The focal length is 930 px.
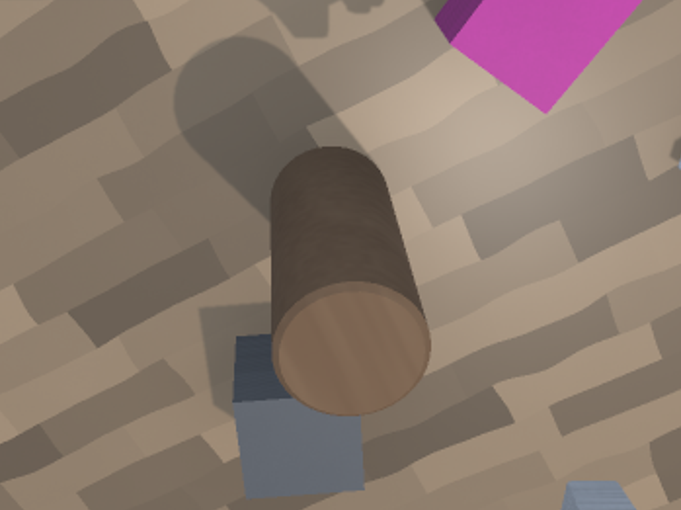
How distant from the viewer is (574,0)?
0.643ft

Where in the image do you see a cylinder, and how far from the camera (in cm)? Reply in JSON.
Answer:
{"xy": [342, 288], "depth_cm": 16.6}

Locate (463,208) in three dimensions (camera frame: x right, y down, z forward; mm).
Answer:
(31, -12, 239)

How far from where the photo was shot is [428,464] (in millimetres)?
275

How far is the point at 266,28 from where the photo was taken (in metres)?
0.21

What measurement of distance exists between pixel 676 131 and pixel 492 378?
0.260ft

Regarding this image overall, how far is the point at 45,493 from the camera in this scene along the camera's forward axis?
0.27m

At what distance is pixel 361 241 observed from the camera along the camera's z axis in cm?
18.1

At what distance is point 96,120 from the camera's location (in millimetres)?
221

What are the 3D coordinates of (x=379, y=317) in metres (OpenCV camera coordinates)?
(0.007, 0.011, 0.168)

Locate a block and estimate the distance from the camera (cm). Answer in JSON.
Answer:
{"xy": [289, 432], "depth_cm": 22.8}

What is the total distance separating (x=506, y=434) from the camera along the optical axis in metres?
0.27

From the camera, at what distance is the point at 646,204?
242 mm
